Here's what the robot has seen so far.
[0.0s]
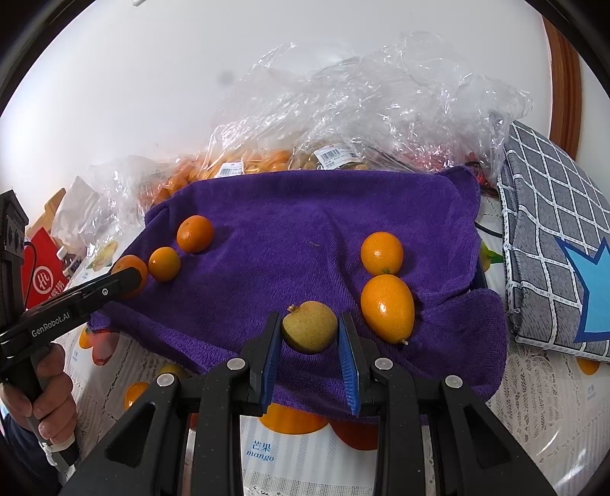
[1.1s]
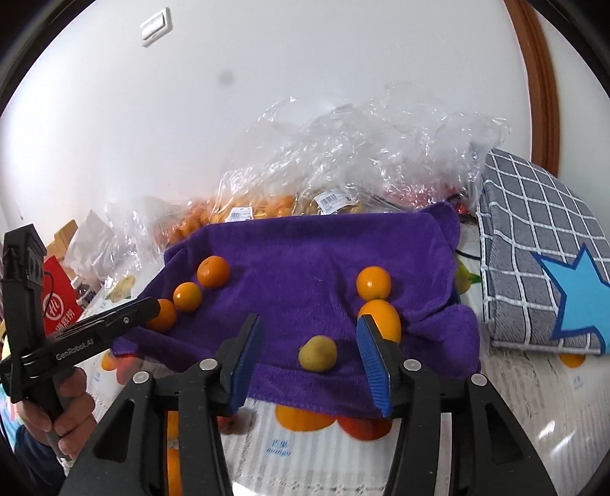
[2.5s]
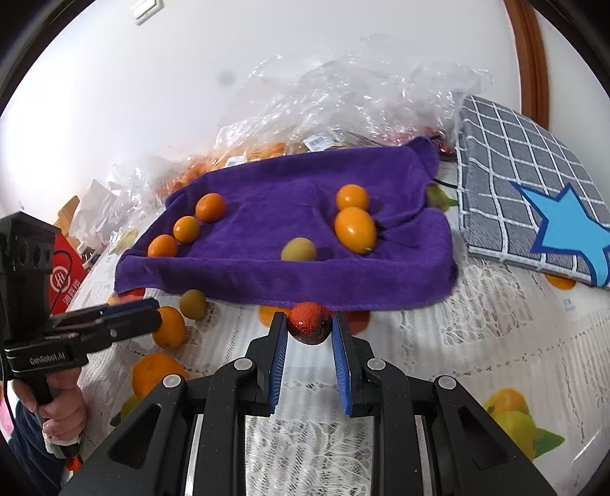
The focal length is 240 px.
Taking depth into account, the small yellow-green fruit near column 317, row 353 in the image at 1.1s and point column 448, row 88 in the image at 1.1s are 48.6 centimeters apart.
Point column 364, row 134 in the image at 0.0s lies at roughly 25.8 centimeters from the camera.
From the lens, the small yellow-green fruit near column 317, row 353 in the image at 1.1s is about 15.2 centimeters away.
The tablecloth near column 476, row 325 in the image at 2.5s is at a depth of 12.2 centimeters.
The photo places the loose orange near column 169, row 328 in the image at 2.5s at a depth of 15.4 centimeters.
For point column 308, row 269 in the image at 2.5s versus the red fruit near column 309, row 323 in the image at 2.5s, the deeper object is point column 308, row 269 in the image at 2.5s.
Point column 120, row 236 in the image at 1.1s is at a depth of 34.3 centimeters.
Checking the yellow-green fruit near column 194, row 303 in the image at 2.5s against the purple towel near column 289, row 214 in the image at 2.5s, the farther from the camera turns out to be the purple towel.
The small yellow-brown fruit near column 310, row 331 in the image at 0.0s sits 10.4 centimeters from the camera.
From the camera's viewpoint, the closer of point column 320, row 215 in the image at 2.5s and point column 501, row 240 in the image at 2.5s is point column 501, row 240 in the image at 2.5s.
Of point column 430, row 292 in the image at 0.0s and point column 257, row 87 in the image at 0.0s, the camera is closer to point column 430, row 292 in the image at 0.0s.
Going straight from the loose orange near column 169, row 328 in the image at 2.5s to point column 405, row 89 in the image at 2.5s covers 38.0 centimeters.
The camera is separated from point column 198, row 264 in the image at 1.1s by 31.0 centimeters.
